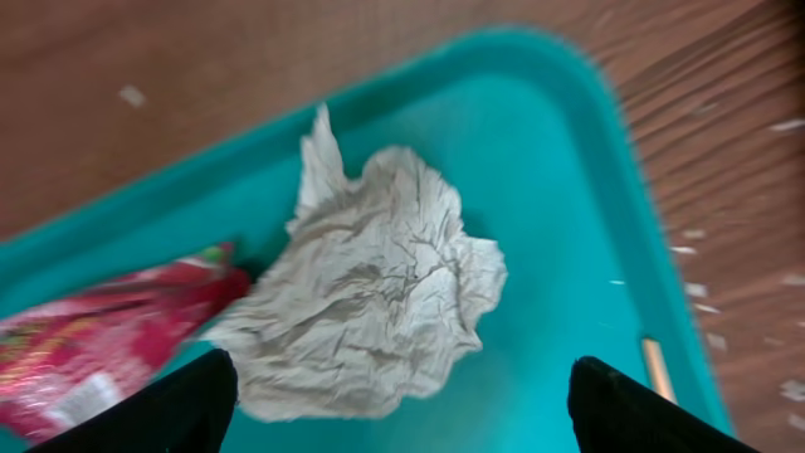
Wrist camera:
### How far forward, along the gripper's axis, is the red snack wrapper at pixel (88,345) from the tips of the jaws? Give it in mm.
About 54 mm.

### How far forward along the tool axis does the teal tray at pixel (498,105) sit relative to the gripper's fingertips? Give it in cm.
About 10.9 cm.

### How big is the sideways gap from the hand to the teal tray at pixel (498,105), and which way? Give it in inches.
Right 1.6 in.

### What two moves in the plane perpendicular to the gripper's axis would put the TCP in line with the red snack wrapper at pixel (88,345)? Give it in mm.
Left 126 mm, down 41 mm.

